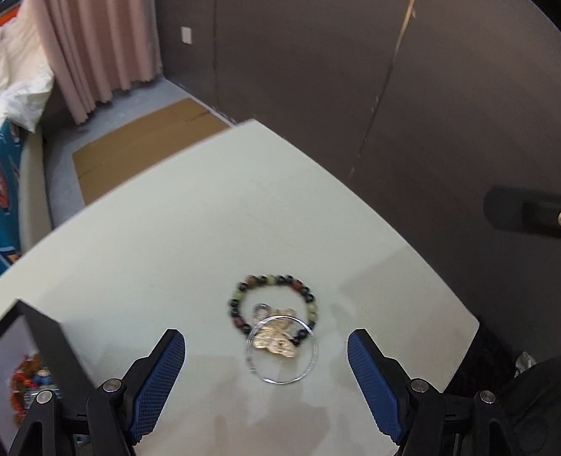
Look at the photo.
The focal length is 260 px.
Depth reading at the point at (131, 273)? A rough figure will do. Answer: around 20cm
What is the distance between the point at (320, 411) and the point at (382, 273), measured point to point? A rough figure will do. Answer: around 13cm
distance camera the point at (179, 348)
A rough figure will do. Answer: around 10cm
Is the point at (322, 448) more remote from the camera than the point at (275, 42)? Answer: nope
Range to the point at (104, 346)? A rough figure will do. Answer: around 16cm
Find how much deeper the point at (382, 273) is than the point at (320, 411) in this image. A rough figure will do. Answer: around 7cm
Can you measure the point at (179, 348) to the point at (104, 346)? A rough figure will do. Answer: around 12cm
